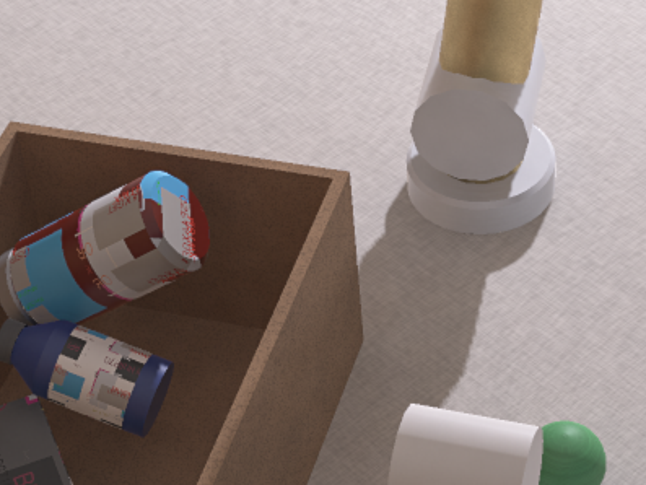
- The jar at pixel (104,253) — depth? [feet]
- 4.2 ft.
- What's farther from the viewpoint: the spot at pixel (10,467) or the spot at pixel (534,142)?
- The spot at pixel (534,142).
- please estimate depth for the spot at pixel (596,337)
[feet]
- 4.6 ft.
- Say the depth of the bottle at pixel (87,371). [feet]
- 4.2 ft.
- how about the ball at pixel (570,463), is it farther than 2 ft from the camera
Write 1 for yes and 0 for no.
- 1
